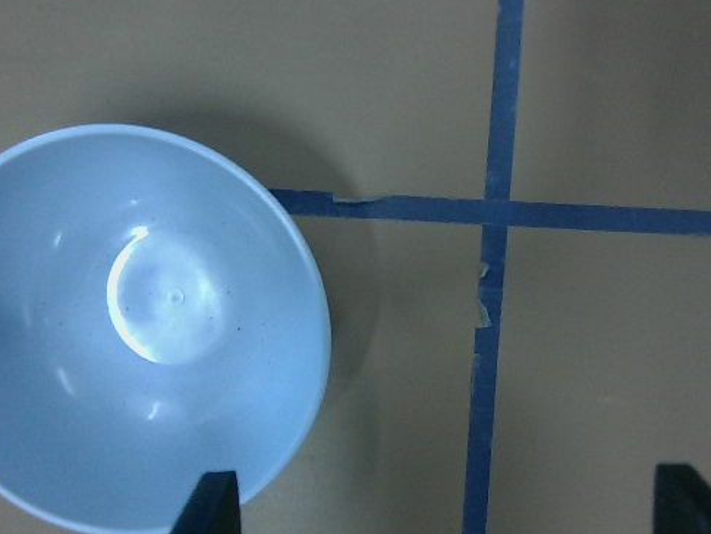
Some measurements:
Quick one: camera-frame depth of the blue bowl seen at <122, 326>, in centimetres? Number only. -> 25.6
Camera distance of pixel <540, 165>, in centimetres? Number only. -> 23.8
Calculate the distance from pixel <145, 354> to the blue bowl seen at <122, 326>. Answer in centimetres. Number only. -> 1.3
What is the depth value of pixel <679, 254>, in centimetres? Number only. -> 24.0
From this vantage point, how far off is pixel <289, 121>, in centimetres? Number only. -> 24.3
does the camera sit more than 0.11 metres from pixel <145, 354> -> yes
